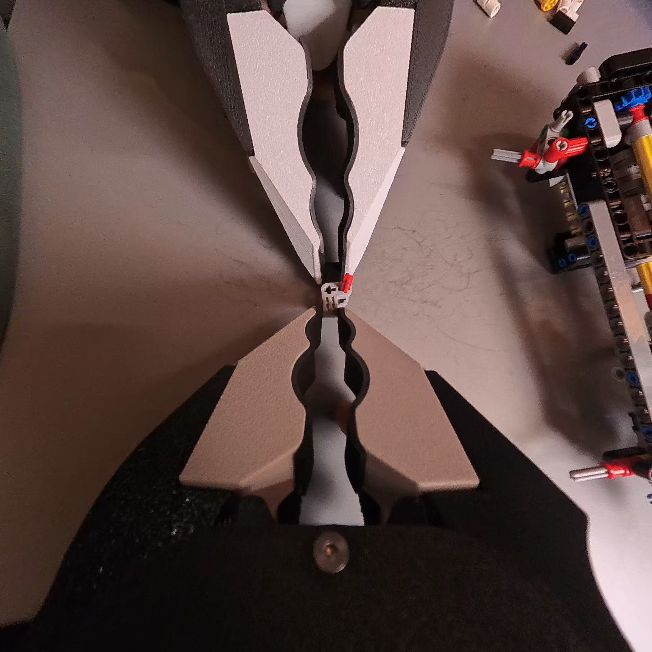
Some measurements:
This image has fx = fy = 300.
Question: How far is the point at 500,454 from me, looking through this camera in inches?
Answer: 2.6 inches.

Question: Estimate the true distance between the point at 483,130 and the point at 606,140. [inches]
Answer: 3.1 inches.

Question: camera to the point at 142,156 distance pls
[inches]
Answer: 6.9 inches.

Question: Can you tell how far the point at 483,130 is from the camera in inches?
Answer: 8.1 inches.

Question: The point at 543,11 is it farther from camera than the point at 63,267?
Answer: Yes.

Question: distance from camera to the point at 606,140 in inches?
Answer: 5.7 inches.

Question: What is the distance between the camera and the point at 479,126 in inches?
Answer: 8.1 inches.

